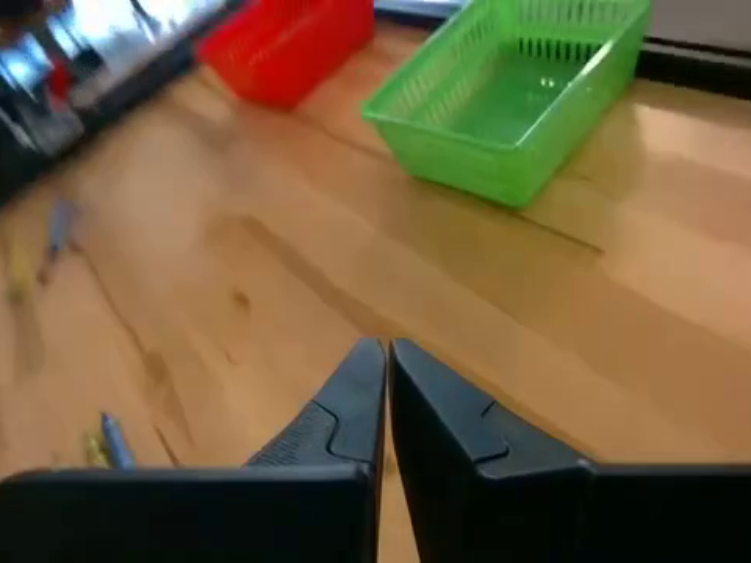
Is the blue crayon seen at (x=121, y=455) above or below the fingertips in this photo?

The blue crayon seen at (x=121, y=455) appears below the fingertips in the photo.

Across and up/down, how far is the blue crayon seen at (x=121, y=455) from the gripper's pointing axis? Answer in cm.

Aligning the claw with the blue crayon seen at (x=121, y=455) in the tool frame takes 13.5 centimeters left and 13.5 centimeters down.

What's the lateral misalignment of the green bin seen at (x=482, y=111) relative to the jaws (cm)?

Something like 8.2 centimeters right.

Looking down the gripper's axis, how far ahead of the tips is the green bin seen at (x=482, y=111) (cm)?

Roughly 26.9 centimeters.

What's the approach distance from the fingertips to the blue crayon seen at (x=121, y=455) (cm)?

13.3 centimeters or so.

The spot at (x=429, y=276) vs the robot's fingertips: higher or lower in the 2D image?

In the 2D image, the spot at (x=429, y=276) appears higher than the robot's fingertips.

